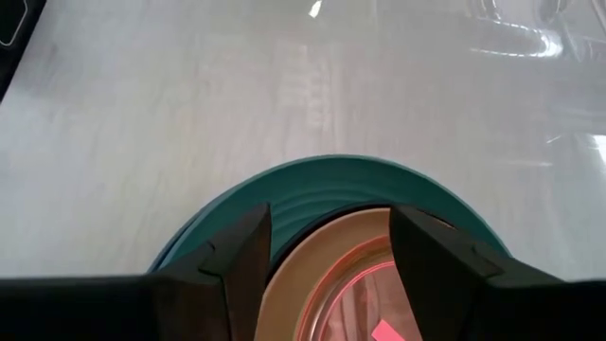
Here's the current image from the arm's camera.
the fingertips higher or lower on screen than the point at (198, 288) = higher
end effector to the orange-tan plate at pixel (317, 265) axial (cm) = 6
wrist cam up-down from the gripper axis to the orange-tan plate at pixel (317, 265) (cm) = 6 down
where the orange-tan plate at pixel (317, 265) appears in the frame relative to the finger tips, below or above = below
